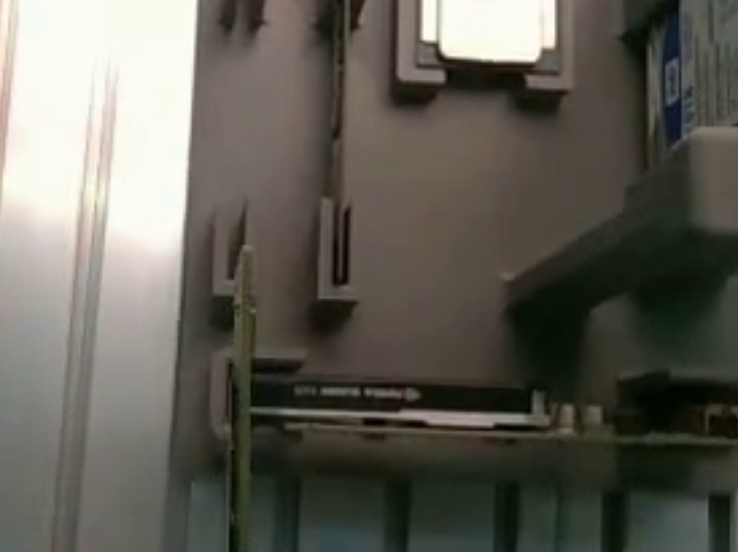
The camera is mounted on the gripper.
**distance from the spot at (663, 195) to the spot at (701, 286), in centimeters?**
around 13.9 cm

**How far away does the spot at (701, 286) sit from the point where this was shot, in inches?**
around 16.4 in

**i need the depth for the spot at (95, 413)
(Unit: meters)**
around 0.368 m

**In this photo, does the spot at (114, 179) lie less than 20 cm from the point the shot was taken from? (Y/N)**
N

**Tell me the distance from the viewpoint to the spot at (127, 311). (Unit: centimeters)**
around 37.9 cm

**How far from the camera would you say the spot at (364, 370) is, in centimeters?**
around 38.3 cm

